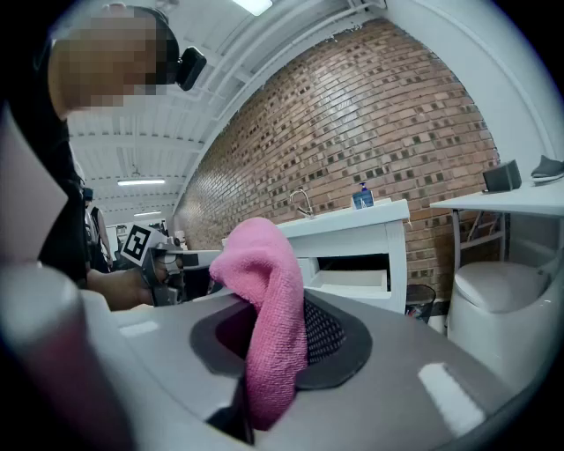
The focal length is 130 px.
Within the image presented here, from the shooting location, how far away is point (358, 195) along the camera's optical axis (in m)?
0.48

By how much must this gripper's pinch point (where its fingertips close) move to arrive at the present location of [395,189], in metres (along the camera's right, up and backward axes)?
(0.654, 0.246, -0.527)

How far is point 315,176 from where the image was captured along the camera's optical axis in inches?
37.32

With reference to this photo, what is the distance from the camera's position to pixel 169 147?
6.283 feet

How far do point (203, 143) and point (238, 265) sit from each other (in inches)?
130.16

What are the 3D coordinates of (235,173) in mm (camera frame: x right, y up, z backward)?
(-619, 622, -1581)

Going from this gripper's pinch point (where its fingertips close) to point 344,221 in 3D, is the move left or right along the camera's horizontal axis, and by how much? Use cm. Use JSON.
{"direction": "right", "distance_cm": 18.8}

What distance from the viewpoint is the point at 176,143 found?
197.7 centimetres

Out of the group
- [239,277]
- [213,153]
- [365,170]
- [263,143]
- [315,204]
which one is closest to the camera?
[239,277]

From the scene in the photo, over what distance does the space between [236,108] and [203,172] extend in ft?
4.61

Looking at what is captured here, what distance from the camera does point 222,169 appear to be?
1.79 metres

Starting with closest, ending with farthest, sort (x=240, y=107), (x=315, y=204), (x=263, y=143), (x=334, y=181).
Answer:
(x=334, y=181) < (x=315, y=204) < (x=263, y=143) < (x=240, y=107)

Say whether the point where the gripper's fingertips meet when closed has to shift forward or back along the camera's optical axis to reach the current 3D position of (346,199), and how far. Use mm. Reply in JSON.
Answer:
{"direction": "forward", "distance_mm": 722}

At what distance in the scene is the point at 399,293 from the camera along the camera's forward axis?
310mm

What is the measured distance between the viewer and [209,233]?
2.37 meters

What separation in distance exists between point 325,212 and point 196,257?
87.7 centimetres

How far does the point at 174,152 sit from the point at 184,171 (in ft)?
2.89

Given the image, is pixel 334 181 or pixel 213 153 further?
pixel 213 153

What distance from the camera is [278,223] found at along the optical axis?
123.2 cm

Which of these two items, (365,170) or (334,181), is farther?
(334,181)

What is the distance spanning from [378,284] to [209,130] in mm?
3145

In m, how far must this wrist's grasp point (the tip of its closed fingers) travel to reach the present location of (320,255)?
0.41

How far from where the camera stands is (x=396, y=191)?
0.63 metres

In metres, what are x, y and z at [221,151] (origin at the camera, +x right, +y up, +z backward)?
(-0.952, 1.076, -1.770)

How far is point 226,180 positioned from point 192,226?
2.34 metres

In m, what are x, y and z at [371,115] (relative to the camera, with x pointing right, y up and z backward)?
(0.559, 0.688, -0.624)

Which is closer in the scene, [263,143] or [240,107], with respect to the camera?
[263,143]
